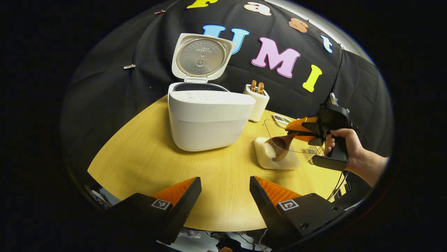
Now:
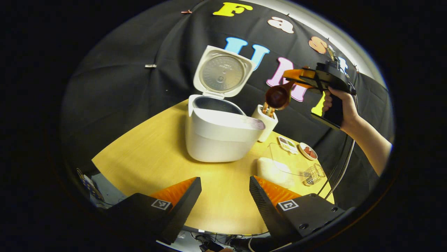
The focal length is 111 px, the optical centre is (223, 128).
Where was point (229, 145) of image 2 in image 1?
[218, 127]
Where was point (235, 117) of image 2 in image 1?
[219, 94]
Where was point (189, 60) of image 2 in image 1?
[167, 53]
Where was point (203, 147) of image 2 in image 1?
[190, 134]
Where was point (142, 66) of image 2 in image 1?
[121, 68]
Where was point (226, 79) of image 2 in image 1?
[206, 62]
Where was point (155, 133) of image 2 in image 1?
[141, 130]
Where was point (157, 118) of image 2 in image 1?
[142, 115]
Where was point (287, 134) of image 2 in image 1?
[281, 112]
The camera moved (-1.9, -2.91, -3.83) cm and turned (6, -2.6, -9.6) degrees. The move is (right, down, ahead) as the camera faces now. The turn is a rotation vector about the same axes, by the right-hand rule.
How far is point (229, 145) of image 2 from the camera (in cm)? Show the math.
Same point in image 1: (218, 127)
Lens distortion: small
With the camera's turn undone = (218, 127) rotated by (-6, 2.6, 9.6) degrees = (222, 138)
Parallax in x = 222 - 229 = -7 px, too small to triangulate
Depth by eye ≈ 31.3 cm
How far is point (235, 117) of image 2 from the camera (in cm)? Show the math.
Same point in image 1: (219, 94)
Lens distortion: too large to triangulate
Depth by eye ≈ 30.5 cm
